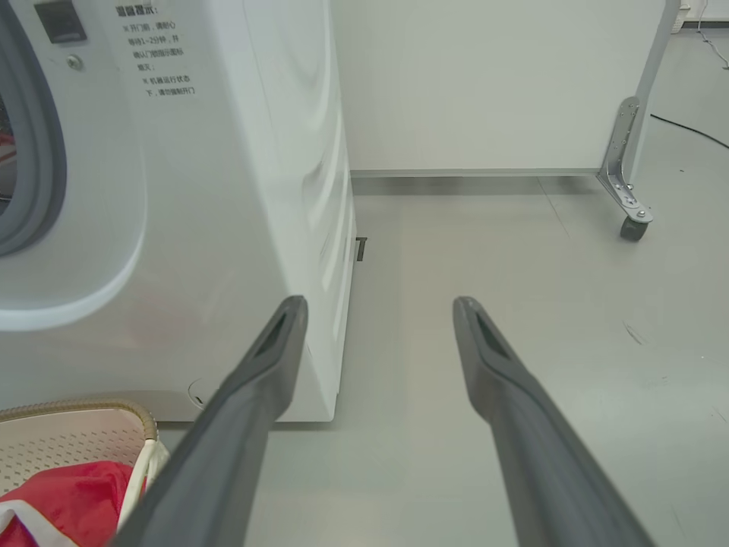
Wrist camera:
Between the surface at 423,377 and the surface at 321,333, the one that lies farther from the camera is the surface at 423,377.
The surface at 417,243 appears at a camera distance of 30 inches.
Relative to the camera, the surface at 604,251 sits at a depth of 28 inches.
